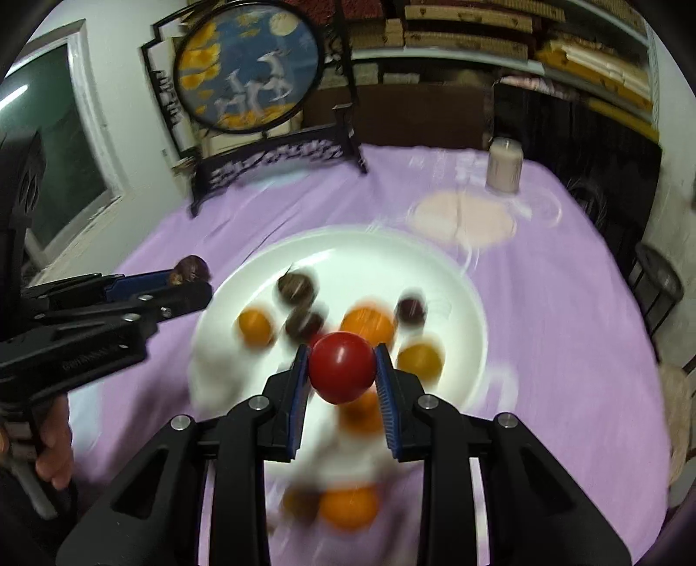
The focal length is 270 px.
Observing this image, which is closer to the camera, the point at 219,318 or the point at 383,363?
the point at 383,363

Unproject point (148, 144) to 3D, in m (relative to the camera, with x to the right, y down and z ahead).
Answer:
(-1.024, -0.731, 0.978)

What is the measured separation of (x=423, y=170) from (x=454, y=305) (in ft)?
1.180

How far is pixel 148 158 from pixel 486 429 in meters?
1.596

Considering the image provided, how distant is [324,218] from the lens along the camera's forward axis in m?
0.396

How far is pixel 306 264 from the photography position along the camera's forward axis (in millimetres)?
302

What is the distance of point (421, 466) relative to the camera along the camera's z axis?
0.504ft

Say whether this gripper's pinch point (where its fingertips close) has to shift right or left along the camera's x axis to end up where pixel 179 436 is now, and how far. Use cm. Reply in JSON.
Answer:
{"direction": "left", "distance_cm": 4.7}

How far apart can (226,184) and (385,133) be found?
802mm

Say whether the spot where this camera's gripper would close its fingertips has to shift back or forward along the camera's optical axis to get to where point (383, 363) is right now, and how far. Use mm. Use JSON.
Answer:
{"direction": "back", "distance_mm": 25}

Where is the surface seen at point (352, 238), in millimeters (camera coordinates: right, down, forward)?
(9, -52, 301)

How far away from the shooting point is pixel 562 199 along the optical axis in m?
0.360

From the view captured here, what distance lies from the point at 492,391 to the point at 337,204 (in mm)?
351

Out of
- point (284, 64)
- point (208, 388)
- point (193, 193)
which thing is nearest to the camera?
point (208, 388)

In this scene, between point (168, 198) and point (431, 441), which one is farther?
point (168, 198)

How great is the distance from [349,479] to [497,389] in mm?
136

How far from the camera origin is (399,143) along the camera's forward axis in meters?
1.051

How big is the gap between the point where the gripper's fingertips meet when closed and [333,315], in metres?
0.127

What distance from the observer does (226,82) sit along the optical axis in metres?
0.374

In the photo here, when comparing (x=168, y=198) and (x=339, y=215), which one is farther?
(x=168, y=198)

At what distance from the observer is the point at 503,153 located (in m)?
0.353

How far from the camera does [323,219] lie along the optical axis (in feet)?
1.290

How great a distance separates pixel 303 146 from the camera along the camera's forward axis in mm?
515

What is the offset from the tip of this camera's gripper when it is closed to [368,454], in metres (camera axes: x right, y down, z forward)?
(0.015, 0.081, 0.029)

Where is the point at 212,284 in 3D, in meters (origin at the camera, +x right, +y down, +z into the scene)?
(-0.171, -0.001, 0.317)

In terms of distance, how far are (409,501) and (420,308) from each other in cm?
15.5

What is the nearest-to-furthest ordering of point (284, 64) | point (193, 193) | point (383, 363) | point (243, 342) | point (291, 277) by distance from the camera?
point (383, 363) < point (243, 342) < point (291, 277) < point (284, 64) < point (193, 193)
